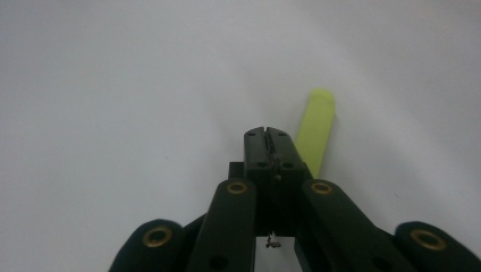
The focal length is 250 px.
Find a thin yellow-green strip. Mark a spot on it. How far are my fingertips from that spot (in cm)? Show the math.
Where the fingertips would meet: pixel (259, 154), depth ≈ 11.2 cm
Thin yellow-green strip: pixel (317, 133), depth ≈ 12.0 cm
Forward = object depth − fingertip depth = 12.0 − 11.2 = 0.8 cm
Right of the fingertips ≈ 2.9 cm
Down from the fingertips ≈ -1.0 cm
Straight-line distance = √(forward² + right² + down²) = √(0.8² + 2.9² + (-1.0)²) = 3.2 cm
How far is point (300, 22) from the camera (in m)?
0.16
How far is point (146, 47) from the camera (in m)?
0.16
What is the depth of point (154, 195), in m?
0.12
